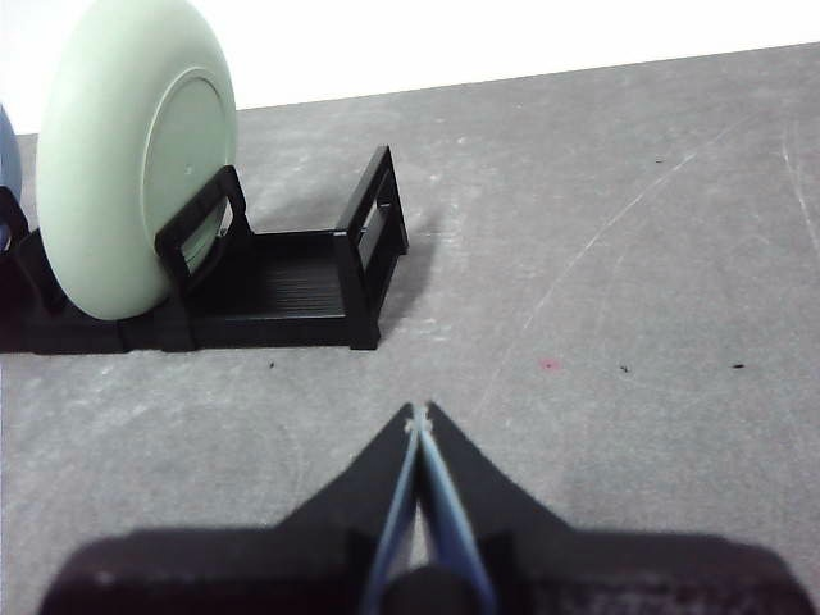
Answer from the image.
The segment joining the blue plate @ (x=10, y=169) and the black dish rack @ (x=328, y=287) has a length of 28.2 cm.
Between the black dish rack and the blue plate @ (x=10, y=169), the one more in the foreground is the black dish rack.
